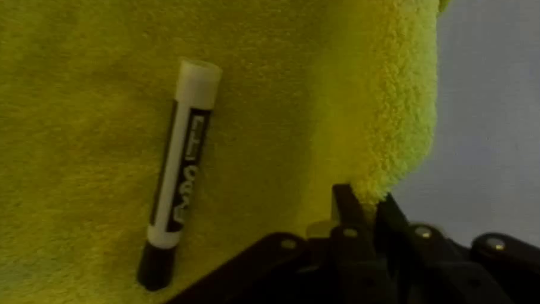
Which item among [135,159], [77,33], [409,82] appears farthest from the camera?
[135,159]

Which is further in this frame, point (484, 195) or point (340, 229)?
point (484, 195)

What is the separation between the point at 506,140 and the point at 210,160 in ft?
0.509

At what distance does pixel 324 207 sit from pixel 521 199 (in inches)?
4.69

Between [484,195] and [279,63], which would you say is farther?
[484,195]

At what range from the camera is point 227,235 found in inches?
9.14

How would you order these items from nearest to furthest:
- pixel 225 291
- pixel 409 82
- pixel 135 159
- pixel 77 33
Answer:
1. pixel 225 291
2. pixel 409 82
3. pixel 77 33
4. pixel 135 159

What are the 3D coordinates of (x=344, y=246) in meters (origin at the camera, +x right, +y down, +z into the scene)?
(0.021, 0.026, 0.119)

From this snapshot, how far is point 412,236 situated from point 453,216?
0.134m

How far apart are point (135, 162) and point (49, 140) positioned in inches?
1.67

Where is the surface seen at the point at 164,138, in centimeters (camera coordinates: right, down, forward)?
(-5.3, -0.7, 22.1)

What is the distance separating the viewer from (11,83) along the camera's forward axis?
8.25 inches

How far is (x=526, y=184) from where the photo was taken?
236 mm

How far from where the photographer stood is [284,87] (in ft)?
0.683

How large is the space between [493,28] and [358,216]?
13.1 cm

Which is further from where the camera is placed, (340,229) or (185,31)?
(185,31)

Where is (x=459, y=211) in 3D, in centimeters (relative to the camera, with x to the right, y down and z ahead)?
(10.6, 3.3, 24.2)

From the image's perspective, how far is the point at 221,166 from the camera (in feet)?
0.729

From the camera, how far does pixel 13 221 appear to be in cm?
23.5

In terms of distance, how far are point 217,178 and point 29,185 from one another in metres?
0.097

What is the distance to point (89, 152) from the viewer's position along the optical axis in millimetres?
223

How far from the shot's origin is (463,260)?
106mm

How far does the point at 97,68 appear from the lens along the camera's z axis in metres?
0.208
